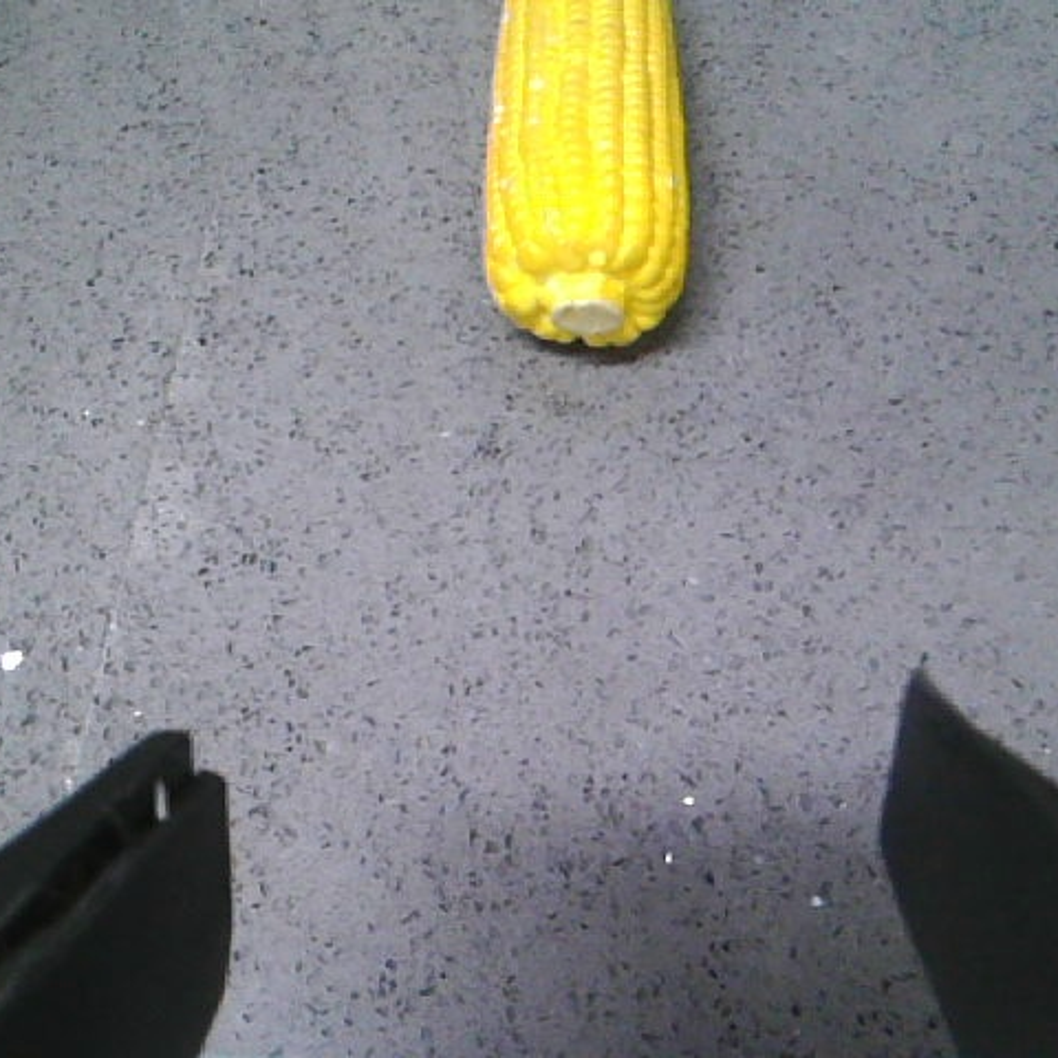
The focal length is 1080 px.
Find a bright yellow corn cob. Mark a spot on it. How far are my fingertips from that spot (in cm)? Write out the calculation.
Where the fingertips would meet: at (556, 801), depth ≈ 11.7 cm
Bright yellow corn cob: at (587, 159), depth ≈ 26.2 cm
Forward = object depth − fingertip depth = 26.2 − 11.7 = 14.5 cm
Right of the fingertips ≈ 1.1 cm
Down from the fingertips ≈ -11.5 cm
Straight-line distance = √(forward² + right² + down²) = √(14.5² + 1.1² + (-11.5)²) = 18.5 cm
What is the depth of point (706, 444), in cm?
27.6
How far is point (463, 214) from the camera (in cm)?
31.3
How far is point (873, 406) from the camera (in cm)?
28.1
